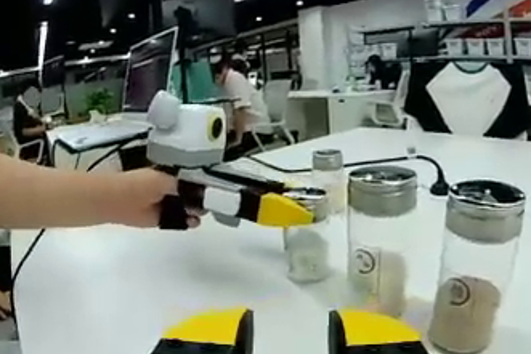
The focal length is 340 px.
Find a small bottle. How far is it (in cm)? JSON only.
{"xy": [381, 191], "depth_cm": 23.3}
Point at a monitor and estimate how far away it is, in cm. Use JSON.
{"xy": [153, 58], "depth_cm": 85.6}
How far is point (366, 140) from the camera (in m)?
1.05
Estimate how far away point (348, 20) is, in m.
5.53
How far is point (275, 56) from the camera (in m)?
5.94
